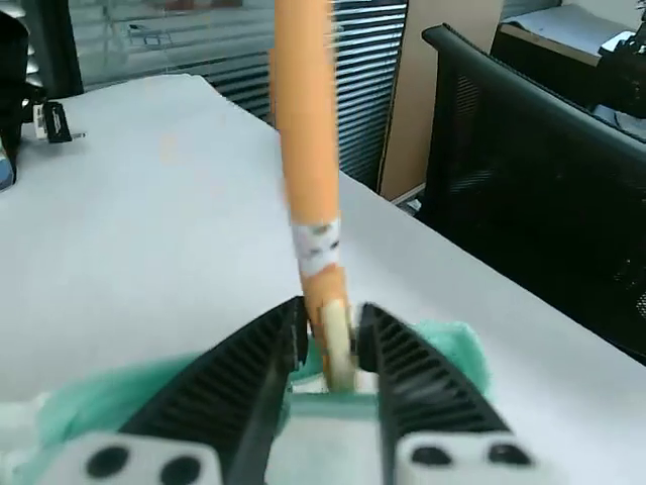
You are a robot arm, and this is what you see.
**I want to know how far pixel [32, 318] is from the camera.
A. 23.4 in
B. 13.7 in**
B

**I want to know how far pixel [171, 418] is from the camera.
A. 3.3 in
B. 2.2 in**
A

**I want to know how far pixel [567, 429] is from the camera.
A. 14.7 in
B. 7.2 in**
A

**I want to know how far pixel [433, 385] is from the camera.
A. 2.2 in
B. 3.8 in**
B

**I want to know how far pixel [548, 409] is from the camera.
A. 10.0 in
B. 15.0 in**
B

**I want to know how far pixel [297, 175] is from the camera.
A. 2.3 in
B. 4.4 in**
B

